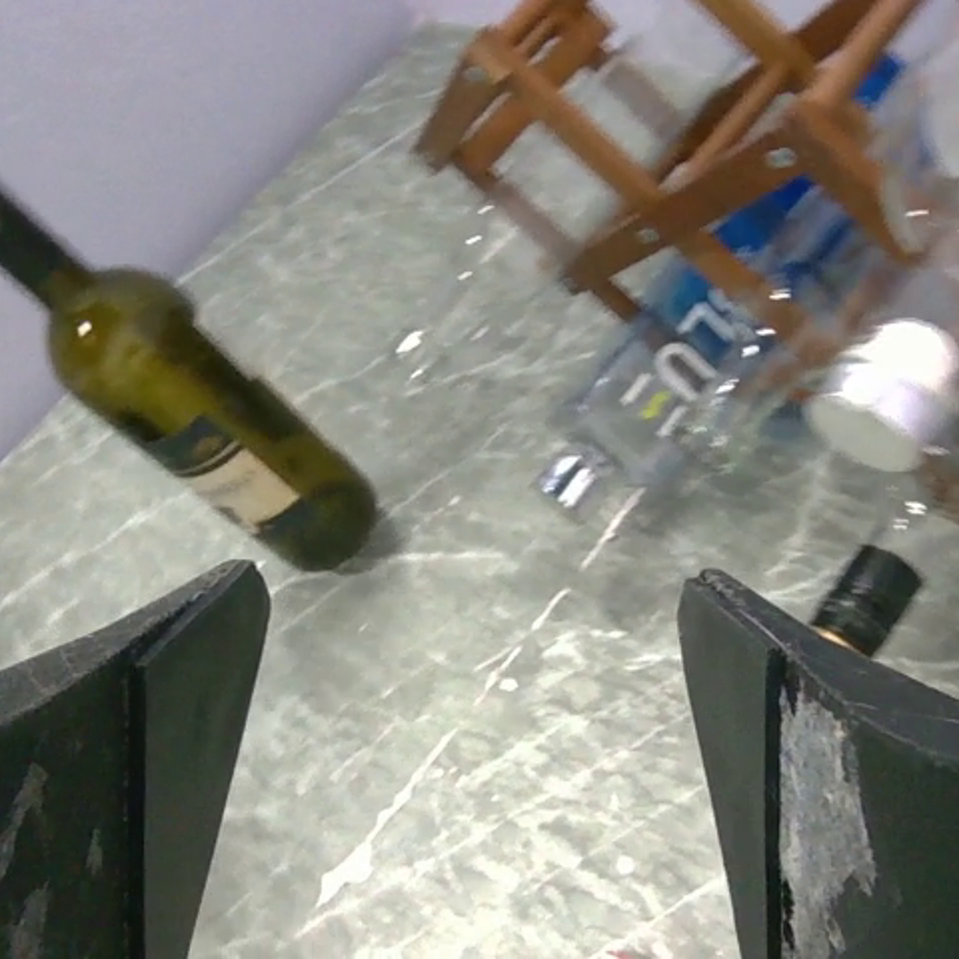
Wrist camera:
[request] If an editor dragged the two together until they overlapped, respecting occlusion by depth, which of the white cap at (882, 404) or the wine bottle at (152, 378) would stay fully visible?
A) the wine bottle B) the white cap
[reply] B
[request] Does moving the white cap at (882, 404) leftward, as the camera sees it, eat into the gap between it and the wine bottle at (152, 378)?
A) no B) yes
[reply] B
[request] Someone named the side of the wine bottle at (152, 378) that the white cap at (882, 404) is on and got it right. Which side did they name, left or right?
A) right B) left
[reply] A
